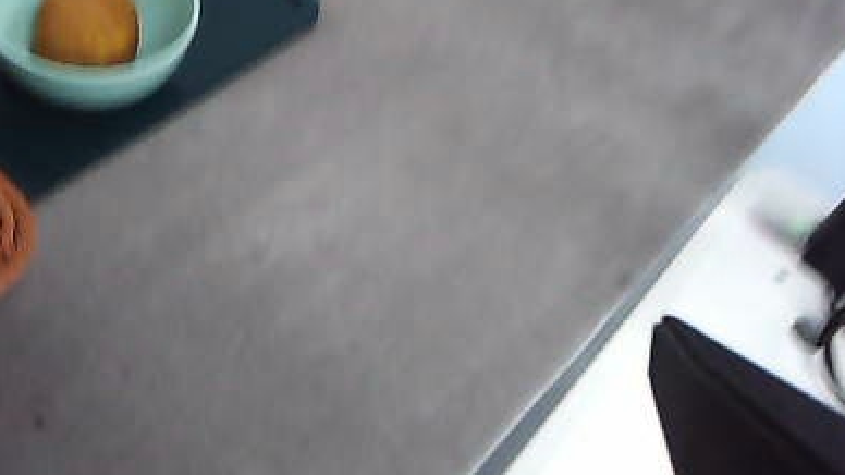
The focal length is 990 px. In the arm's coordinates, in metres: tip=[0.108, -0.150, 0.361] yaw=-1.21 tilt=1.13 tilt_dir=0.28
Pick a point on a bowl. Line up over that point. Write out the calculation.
Bowl: at (160, 55)
Where the gripper would land: below the picture
Offset right in the picture ≈ -0.047 m
Offset up in the picture ≈ 0.332 m
Picture right, in the arm's axes = (cos(yaw), sin(yaw)) = (cos(-1.21), sin(-1.21)) = (0.353, -0.936)
Picture up, in the arm's axes = (-sin(yaw), cos(yaw)) = (0.936, 0.353)
Move = offset right · picture right + offset up · picture up = -0.047 · (0.353, -0.936) + 0.332 · (0.936, 0.353) = (0.294, 0.161) m
Goal = tip + move = (0.108, -0.150) + (0.294, 0.161) = (0.402, 0.011) m
Length of the move = √(0.294² + 0.161²) = 0.335 m
Lined up before moving (within 0.02 m)? 0.335 ≥ 0.02, so no
